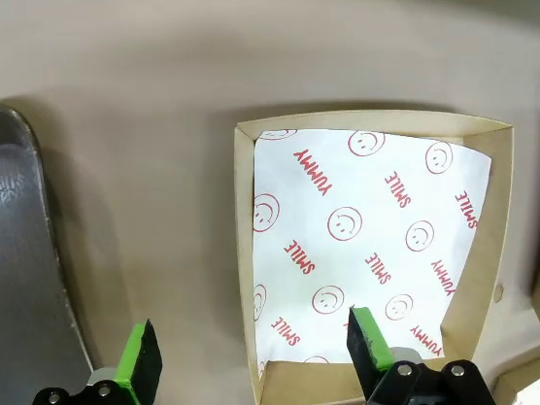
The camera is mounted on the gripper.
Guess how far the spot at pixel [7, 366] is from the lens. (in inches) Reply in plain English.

Relative to the camera, the spot at pixel [7, 366] sits at a depth of 6.9 in.

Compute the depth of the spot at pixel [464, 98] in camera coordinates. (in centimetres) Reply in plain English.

Measured from the camera, the spot at pixel [464, 98] is 16.5 cm away.

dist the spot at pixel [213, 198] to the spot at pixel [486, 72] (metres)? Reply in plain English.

Measured in 3D, the distance from the spot at pixel [213, 198] to the spot at pixel [486, 72] is 0.164 m.

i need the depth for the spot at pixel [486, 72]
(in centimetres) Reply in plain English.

From the viewpoint of this photo, the spot at pixel [486, 72] is 16.2 cm away.

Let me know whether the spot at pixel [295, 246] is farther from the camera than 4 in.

yes

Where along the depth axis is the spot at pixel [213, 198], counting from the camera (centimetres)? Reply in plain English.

From where the picture was taken, the spot at pixel [213, 198] is about 16.5 cm away.

